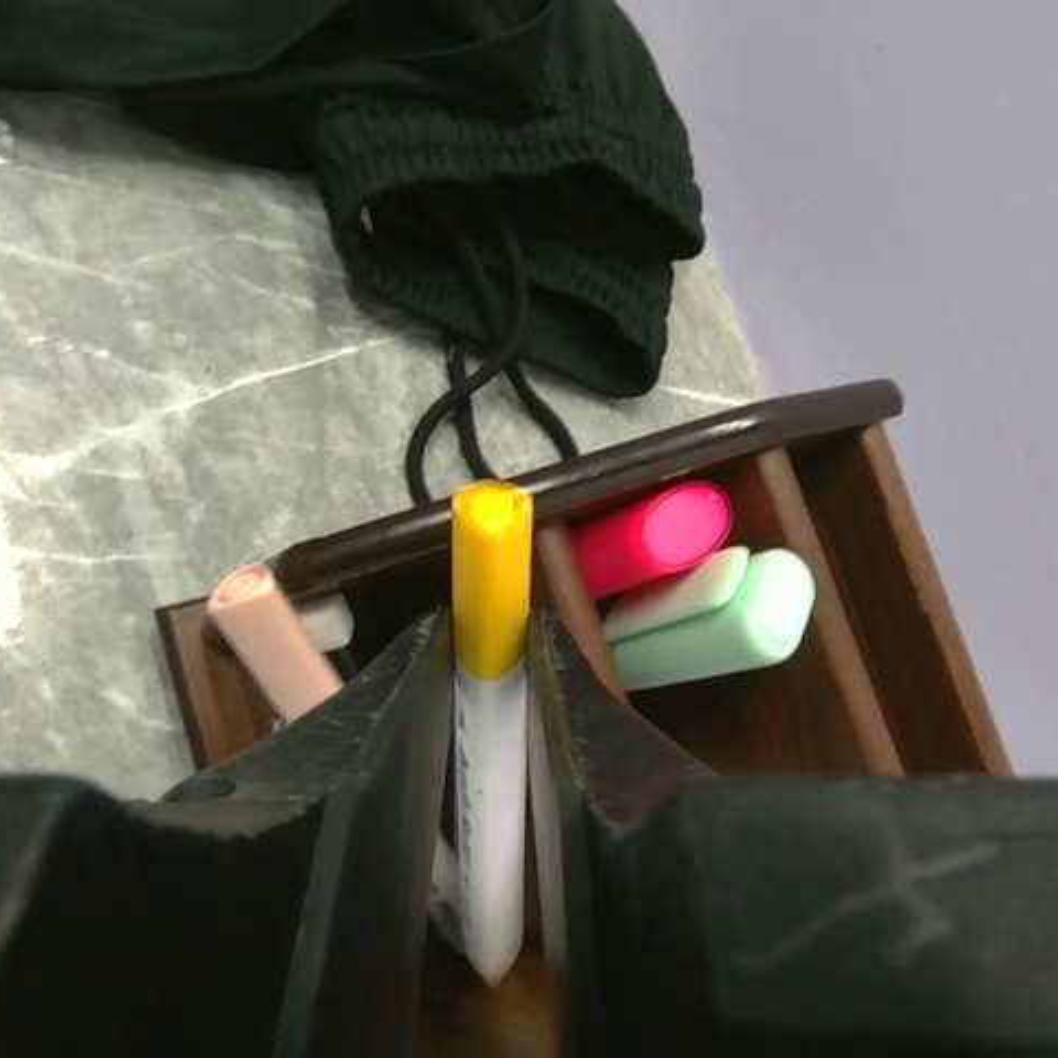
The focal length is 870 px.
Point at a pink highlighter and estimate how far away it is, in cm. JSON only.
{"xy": [673, 530], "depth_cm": 17.0}
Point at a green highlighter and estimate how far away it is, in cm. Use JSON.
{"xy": [732, 616], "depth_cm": 15.9}
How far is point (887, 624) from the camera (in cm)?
19.2
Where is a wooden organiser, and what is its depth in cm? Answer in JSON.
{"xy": [909, 710], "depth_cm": 19.2}
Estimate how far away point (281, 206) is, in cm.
28.7
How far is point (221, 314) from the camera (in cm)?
26.5
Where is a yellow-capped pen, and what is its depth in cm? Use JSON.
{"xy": [492, 512], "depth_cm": 13.1}
